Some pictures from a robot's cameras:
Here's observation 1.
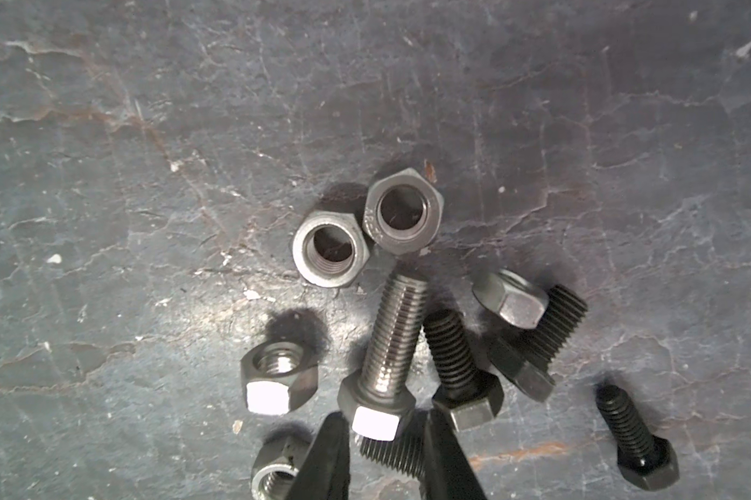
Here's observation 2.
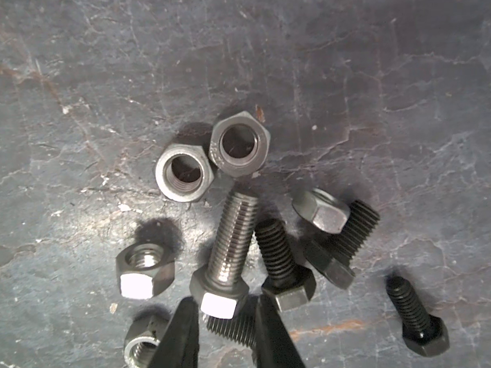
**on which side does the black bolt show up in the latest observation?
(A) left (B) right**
B

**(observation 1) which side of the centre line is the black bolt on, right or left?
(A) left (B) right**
B

